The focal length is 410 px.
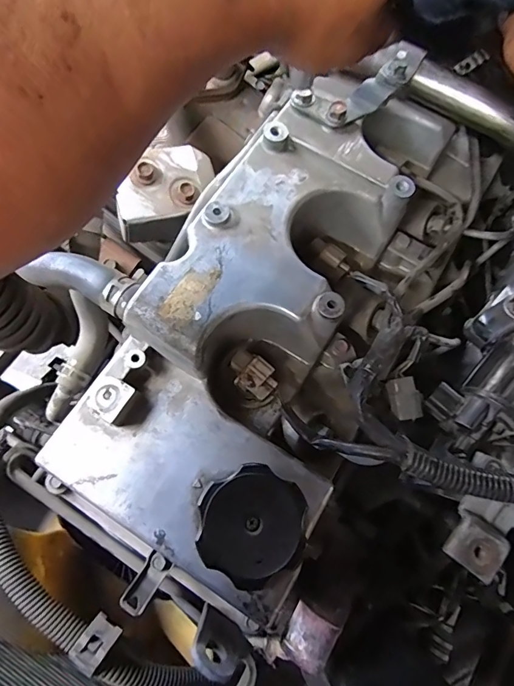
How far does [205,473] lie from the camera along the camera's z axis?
0.27 meters

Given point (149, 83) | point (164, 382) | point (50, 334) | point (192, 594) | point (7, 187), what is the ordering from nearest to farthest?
point (7, 187)
point (149, 83)
point (164, 382)
point (192, 594)
point (50, 334)

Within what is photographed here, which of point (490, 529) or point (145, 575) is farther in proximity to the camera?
point (145, 575)

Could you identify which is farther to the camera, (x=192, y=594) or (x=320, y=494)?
(x=192, y=594)

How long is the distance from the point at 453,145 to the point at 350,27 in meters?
0.25

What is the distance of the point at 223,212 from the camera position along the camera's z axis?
27.7 centimetres

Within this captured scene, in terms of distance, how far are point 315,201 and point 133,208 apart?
5.35 inches

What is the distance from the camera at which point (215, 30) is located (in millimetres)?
161

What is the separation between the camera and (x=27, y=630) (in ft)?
1.13

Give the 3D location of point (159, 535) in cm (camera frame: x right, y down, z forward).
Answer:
(-6.1, 12.0, 25.6)

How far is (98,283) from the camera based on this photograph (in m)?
0.27

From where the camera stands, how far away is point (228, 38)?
6.65 inches

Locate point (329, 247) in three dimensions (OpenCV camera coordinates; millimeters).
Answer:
(56, -74, 315)

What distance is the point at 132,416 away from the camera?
0.28 meters

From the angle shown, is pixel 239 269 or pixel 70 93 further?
pixel 239 269

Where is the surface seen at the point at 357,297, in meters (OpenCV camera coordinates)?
(0.081, -0.037, 0.329)

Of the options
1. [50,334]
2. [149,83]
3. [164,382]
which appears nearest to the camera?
[149,83]

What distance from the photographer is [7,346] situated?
1.353 ft

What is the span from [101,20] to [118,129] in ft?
0.11

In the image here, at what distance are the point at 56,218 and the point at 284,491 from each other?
18.8 cm

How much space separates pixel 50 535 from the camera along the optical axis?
15.78 inches

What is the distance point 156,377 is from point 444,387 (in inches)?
7.78

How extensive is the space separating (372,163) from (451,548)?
0.26m
